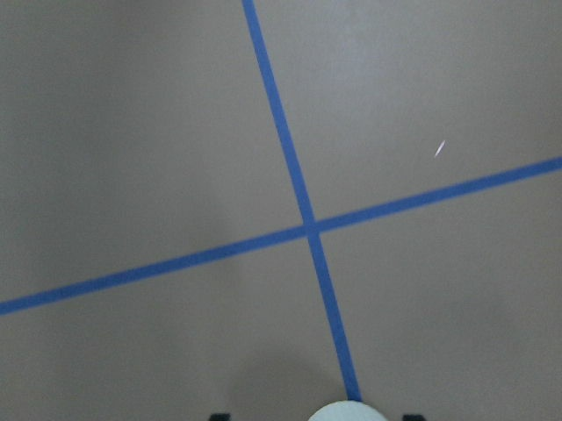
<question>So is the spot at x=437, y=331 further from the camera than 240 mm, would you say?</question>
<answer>yes</answer>
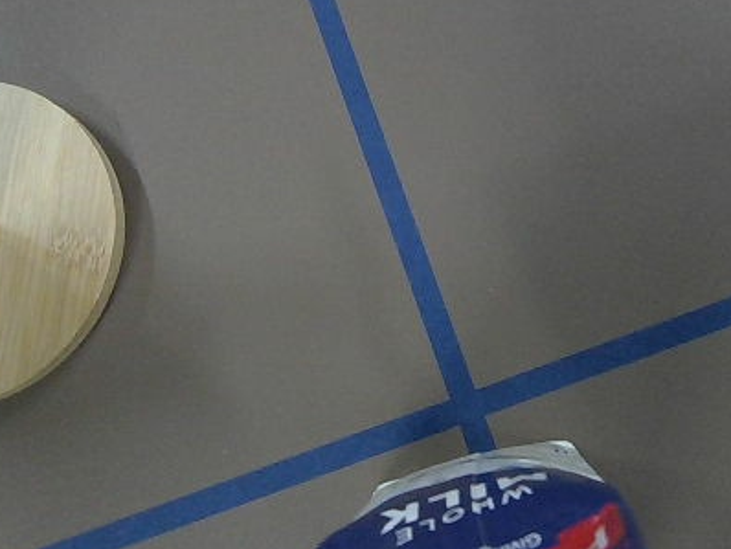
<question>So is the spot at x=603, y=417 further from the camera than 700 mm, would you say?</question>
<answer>no</answer>
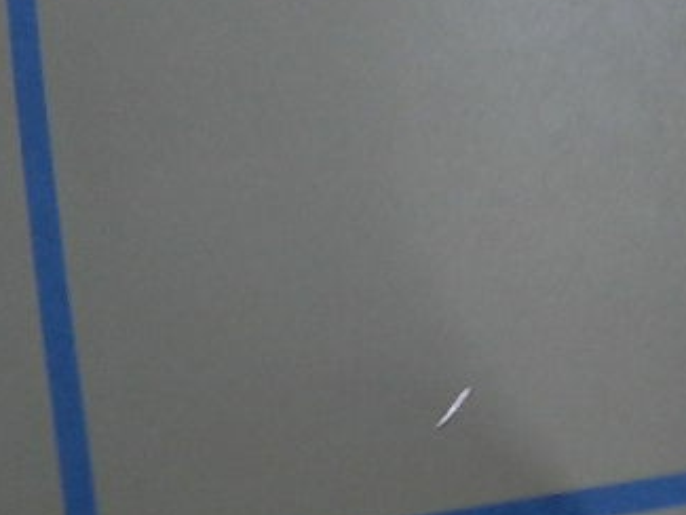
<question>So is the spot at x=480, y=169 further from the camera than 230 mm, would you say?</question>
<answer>yes</answer>
